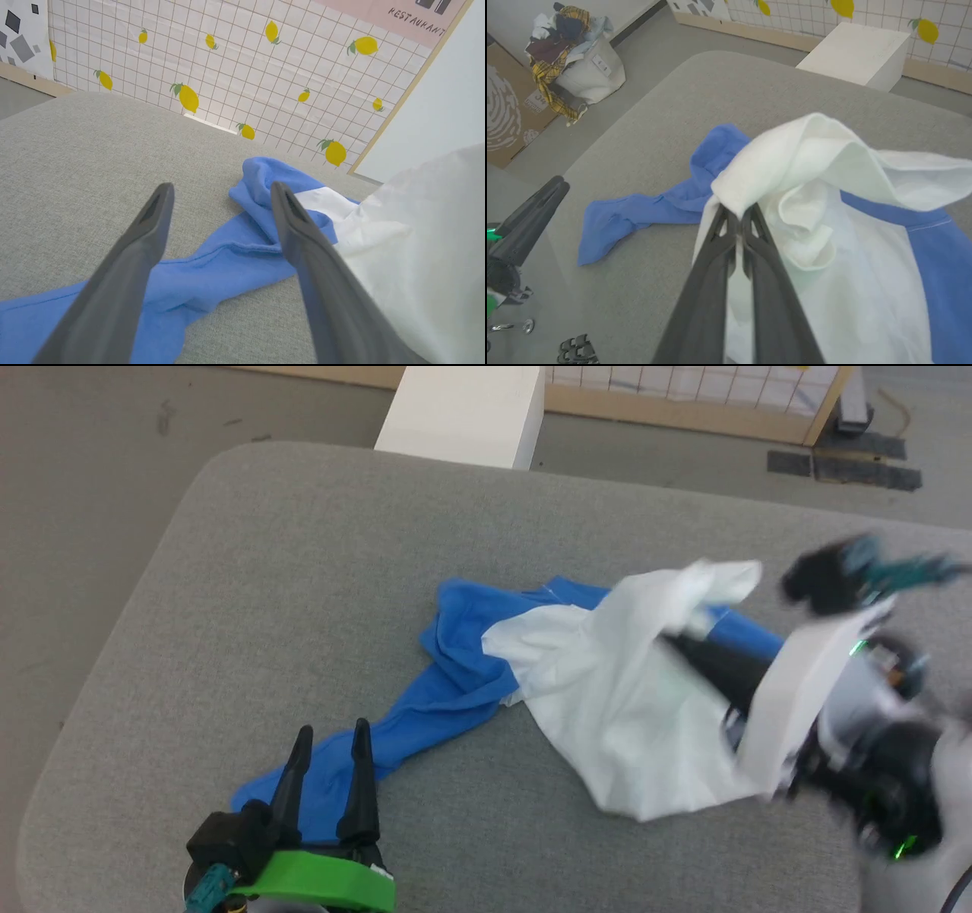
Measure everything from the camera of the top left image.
### The surface at (254,240) vs the surface at (440,21): is the first one nearer the camera?
yes

### Would the surface at (339,48) be farther from the viewpoint than the surface at (151,334)?
yes

### Distance from camera: which is greater, the surface at (167,86) or the surface at (211,21)?
the surface at (167,86)

### Let me know the depth of the lemon-patterned panel at (243,60).
0.805 m

### Please verify whether the lens is less than 2 m from the surface at (126,51).
yes

